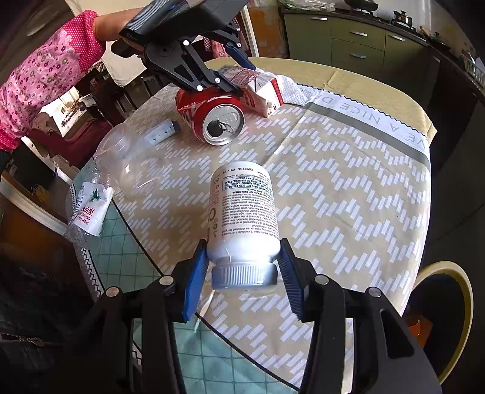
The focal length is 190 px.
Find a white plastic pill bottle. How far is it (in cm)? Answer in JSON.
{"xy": [243, 244], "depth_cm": 9.5}
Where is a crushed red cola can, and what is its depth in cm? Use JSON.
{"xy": [212, 112], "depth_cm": 18.8}
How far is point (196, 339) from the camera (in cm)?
12.7
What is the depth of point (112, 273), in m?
0.18
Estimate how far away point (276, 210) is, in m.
0.17
